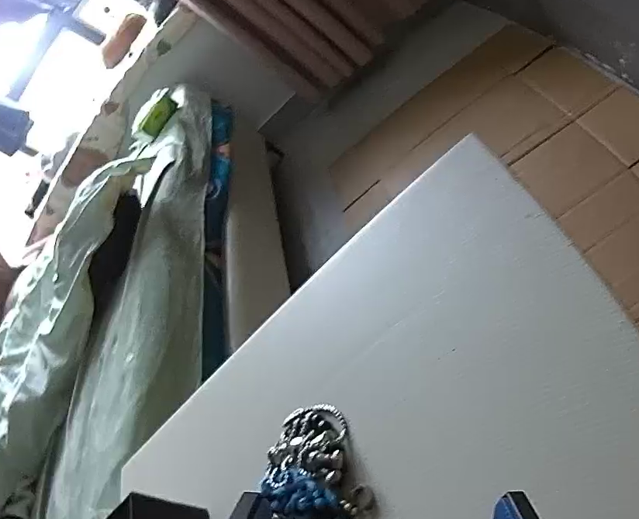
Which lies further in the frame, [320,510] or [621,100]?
[621,100]

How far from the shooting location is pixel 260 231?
1086 mm

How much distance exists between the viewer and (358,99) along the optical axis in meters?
1.491

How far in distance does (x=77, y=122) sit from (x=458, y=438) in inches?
94.56

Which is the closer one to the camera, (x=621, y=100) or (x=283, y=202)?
(x=621, y=100)

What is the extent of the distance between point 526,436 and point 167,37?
166.0 cm

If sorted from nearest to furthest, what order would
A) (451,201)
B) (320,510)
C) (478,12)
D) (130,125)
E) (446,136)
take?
(320,510) < (451,201) < (446,136) < (478,12) < (130,125)

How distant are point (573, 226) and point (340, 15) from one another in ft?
3.499

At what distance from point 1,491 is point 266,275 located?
734 mm

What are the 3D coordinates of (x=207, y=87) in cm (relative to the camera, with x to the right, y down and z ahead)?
(-39.9, -62.5, 159.7)

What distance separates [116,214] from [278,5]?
34.79 inches

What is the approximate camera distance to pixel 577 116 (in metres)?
0.791

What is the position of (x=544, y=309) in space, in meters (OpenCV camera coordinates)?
(0.089, 0.017, 0.176)

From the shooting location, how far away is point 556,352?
0.162 metres

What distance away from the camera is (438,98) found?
116.9 centimetres

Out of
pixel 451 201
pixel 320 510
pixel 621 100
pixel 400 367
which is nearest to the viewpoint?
pixel 320 510

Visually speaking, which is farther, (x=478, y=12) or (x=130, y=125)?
(x=130, y=125)

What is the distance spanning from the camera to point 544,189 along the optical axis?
2.512ft

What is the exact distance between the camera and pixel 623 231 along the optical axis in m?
0.611

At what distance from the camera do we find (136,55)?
1.524 m

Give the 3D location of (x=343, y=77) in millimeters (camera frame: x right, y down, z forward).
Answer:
(65, -613, 1523)

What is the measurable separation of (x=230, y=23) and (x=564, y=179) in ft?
3.599

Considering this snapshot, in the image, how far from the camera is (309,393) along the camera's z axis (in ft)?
0.862
